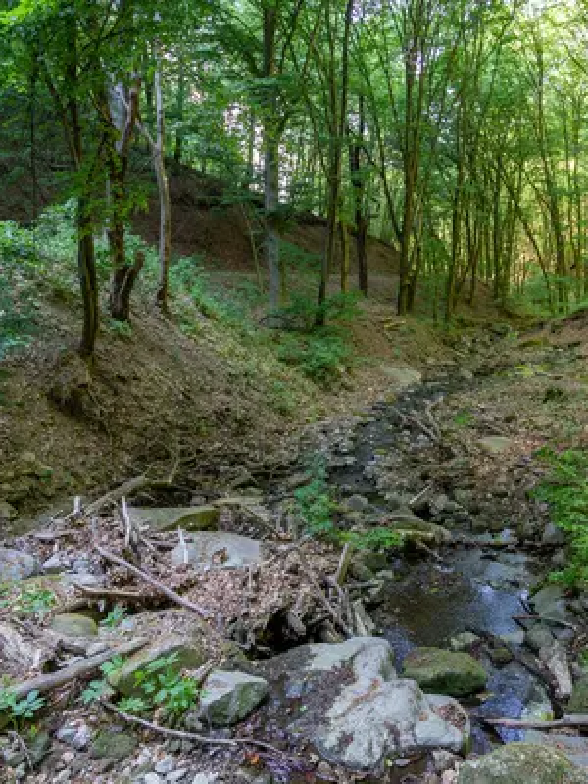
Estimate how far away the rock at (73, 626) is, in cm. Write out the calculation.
Endpoints: (49, 624), (98, 626)
Real size ≈ 32.2 cm
Size in pixels = √((98 - 49)² + (626 - 624)²) = 49 px
Focal length ≈ 590 px
Distance from the camera = focal length · real size / size in pixels = 590 · 32.2 / 49 = 387.7 cm
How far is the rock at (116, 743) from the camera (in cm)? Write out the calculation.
Endpoints: (91, 742), (137, 743)
Real size ≈ 24.6 cm
Size in pixels = √((137 - 91)² + (743 - 742)²) = 46 px
Distance from the camera = focal length · real size / size in pixels = 590 · 24.6 / 46 = 315.5 cm
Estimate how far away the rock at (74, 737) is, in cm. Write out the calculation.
Endpoints: (54, 734), (93, 734)
Real size ≈ 20.8 cm
Size in pixels = 93 - 54 = 39 px
Distance from the camera = focal length · real size / size in pixels = 590 · 20.8 / 39 = 314.7 cm
